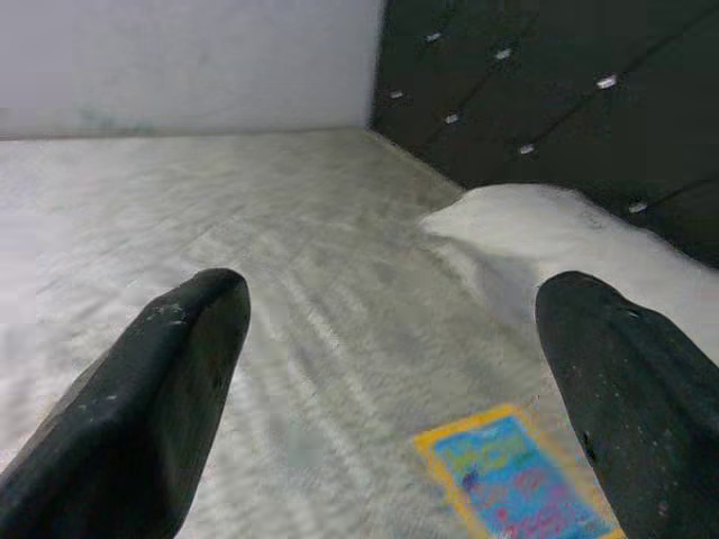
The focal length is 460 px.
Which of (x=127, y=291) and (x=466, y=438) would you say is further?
(x=127, y=291)

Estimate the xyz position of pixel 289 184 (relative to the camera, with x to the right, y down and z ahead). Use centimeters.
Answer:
(-17.6, -20.5, 110.9)

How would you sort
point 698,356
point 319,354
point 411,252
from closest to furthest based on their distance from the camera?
point 698,356 → point 319,354 → point 411,252

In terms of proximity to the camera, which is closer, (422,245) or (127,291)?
(127,291)

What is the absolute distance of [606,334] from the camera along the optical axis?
0.248ft

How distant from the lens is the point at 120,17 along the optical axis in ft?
3.647

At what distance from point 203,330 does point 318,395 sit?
528mm

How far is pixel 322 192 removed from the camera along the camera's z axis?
109.7 cm

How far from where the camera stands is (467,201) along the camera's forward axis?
34.20 inches

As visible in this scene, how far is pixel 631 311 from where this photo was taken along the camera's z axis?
0.076 meters

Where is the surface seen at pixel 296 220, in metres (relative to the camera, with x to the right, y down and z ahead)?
(-0.139, -0.102, 0.966)

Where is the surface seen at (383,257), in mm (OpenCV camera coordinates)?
(43, -22, 888)

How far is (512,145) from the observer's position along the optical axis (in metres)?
1.045

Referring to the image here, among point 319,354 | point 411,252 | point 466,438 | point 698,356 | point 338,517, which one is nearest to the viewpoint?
point 698,356

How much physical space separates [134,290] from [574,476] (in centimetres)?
66.7

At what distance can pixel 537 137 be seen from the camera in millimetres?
986

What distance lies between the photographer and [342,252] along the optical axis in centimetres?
88.3

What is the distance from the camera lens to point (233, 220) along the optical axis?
930mm

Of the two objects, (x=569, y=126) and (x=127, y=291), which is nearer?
(x=127, y=291)

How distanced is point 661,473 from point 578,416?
23mm

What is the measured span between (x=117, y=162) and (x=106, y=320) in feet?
1.961

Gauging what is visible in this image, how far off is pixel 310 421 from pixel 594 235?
514mm

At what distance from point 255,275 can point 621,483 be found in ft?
2.439
